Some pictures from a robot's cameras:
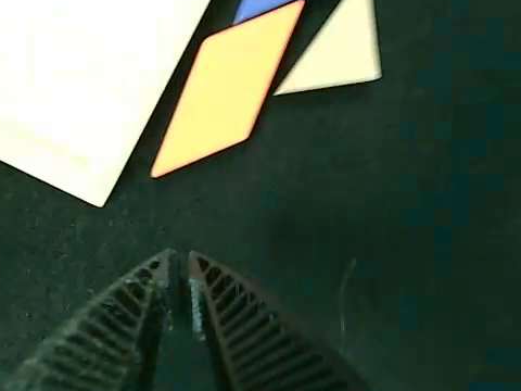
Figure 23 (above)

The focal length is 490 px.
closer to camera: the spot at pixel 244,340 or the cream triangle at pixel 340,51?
The spot at pixel 244,340
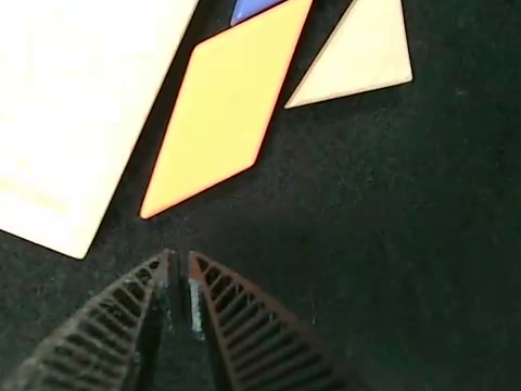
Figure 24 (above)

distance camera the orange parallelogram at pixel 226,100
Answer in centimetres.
Around 13.8 centimeters
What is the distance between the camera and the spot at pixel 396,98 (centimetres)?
Around 15.2 centimeters
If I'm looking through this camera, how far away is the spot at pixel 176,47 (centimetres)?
Around 13.2 centimeters
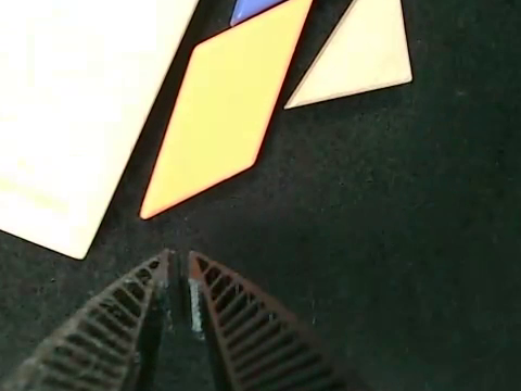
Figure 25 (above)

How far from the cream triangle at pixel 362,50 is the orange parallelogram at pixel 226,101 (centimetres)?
Around 4.1 centimeters
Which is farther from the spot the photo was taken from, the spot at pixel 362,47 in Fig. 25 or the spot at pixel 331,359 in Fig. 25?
The spot at pixel 362,47 in Fig. 25
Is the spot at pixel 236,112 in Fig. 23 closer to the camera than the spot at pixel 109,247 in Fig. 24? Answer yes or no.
No
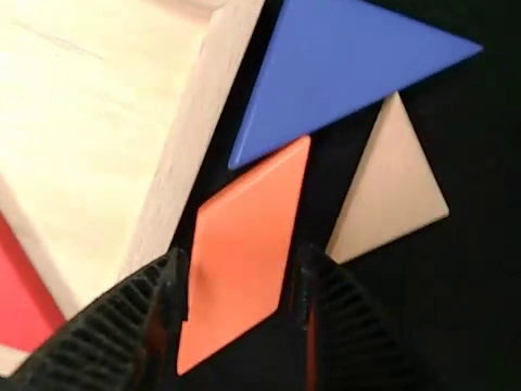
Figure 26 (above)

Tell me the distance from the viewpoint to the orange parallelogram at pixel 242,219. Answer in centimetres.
Around 13.0 centimeters
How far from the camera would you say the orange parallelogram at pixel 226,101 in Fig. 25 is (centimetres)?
Around 13.8 centimeters
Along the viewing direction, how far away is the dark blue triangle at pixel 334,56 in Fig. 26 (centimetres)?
Around 12.2 centimeters
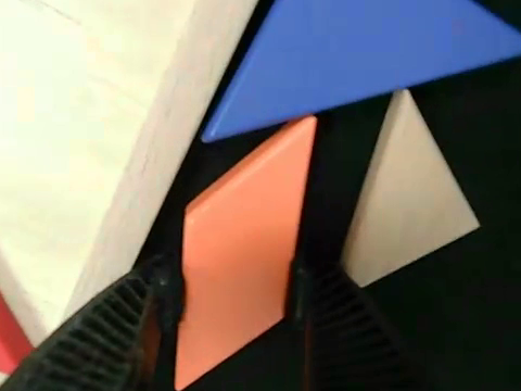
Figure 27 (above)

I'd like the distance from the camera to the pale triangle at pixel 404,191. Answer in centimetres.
Around 11.2 centimeters
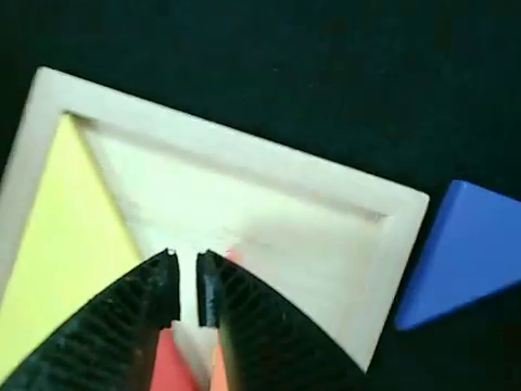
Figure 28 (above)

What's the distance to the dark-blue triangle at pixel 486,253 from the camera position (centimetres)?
Around 15.3 centimeters
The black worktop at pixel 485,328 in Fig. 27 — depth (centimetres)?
Around 13.2 centimeters
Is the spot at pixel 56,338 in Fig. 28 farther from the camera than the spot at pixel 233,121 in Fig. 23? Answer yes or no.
No
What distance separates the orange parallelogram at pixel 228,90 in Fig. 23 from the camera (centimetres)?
Around 16.8 centimeters
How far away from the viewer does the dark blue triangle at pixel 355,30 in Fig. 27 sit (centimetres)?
Around 9.6 centimeters
